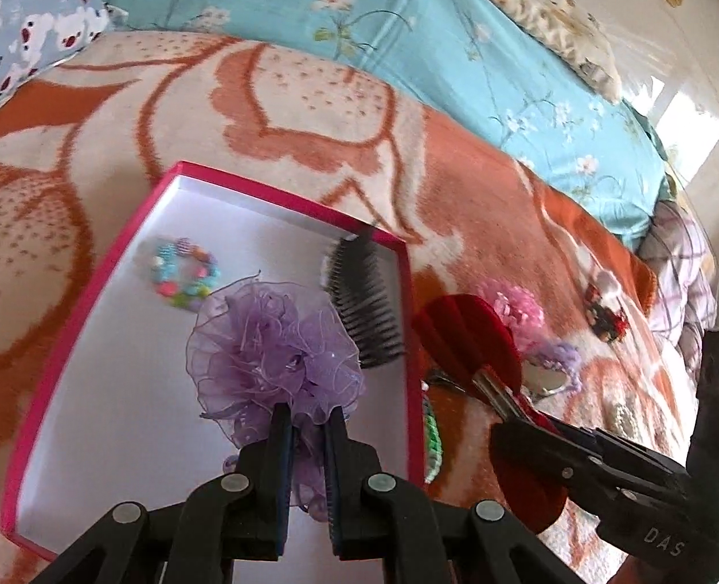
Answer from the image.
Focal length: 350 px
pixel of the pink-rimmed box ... (59, 343)
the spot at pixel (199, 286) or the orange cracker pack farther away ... no orange cracker pack in this image
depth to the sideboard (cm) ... no sideboard in this image
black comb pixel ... (364, 297)
